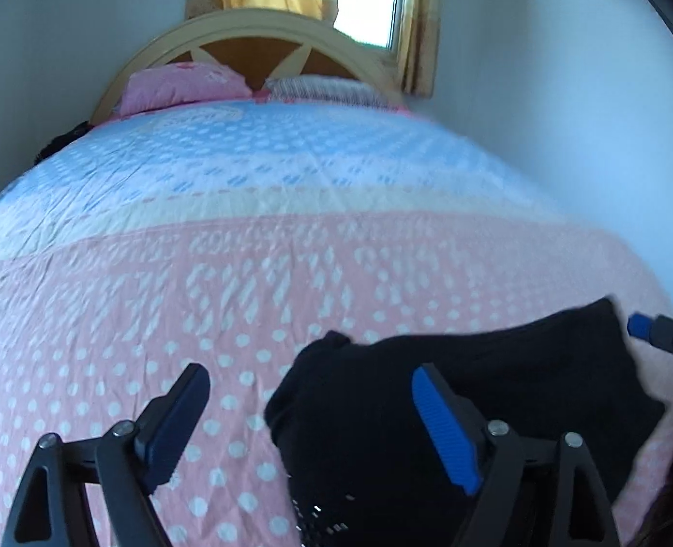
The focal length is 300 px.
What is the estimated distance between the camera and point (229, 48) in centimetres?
118.2

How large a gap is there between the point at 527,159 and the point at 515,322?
71.66 inches

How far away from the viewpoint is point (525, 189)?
62.8cm

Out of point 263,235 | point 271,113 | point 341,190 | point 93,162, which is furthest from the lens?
point 271,113

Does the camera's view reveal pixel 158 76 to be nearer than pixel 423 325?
No

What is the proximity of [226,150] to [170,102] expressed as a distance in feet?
2.686

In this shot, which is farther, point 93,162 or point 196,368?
point 93,162

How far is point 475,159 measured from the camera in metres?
0.740

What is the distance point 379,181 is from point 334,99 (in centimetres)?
106.4

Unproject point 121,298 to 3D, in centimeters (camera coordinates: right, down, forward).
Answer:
(-16.7, 1.8, 18.7)

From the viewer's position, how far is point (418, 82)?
1.560m

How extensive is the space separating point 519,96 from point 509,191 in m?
1.541

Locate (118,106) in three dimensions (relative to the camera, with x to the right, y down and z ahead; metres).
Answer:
(-0.961, -0.788, 0.917)

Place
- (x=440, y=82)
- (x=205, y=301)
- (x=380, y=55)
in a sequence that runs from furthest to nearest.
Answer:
(x=440, y=82)
(x=380, y=55)
(x=205, y=301)

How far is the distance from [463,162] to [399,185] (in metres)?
0.353

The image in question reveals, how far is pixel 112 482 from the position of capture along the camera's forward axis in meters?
0.038

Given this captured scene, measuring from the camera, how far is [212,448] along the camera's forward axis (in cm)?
12.2

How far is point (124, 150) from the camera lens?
0.500 metres

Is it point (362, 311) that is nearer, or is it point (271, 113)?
point (362, 311)

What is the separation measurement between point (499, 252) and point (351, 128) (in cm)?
58.8

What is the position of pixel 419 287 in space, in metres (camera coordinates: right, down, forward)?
(0.071, 0.011, 0.246)

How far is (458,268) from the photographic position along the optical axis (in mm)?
276

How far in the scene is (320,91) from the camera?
1.238 meters
